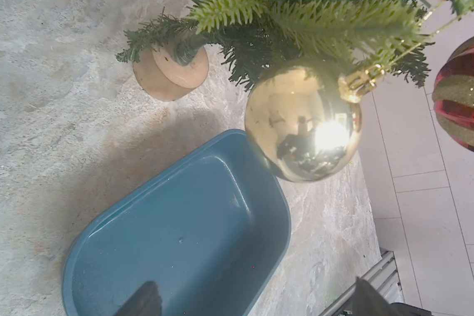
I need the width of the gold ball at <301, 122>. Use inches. approximately 1.8 in
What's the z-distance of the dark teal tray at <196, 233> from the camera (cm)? approximately 33.6 cm
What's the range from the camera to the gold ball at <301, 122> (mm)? approximately 120 mm
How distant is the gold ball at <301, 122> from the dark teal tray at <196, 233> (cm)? approximately 26.3 cm
